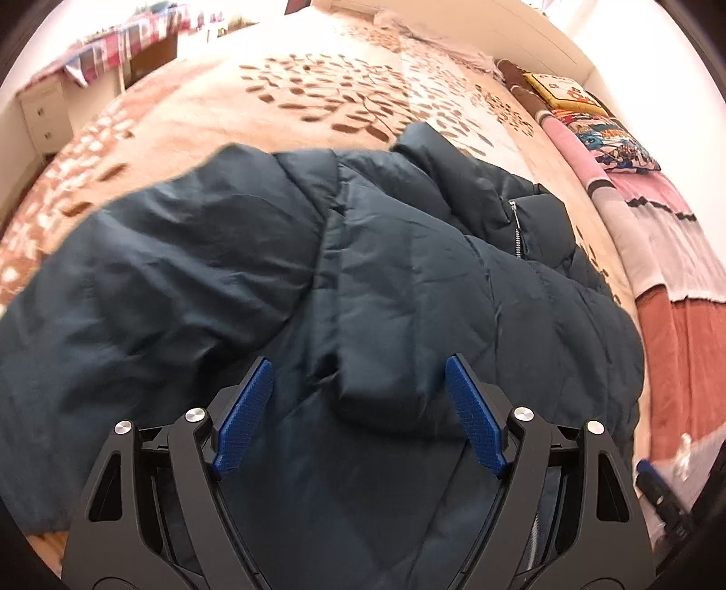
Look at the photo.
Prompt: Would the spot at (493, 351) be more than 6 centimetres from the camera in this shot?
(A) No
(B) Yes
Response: (B) Yes

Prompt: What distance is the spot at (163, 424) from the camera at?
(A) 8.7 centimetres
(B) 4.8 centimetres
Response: (A) 8.7 centimetres

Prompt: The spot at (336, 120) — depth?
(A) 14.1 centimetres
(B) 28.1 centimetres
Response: (B) 28.1 centimetres

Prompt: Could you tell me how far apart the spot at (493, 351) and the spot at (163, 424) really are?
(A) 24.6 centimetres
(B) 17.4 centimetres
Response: (B) 17.4 centimetres

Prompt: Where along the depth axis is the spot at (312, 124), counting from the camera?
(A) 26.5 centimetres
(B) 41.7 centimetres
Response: (A) 26.5 centimetres

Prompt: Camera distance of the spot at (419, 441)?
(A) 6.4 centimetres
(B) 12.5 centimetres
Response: (B) 12.5 centimetres

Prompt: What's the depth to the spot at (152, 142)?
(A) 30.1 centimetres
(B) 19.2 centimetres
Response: (B) 19.2 centimetres

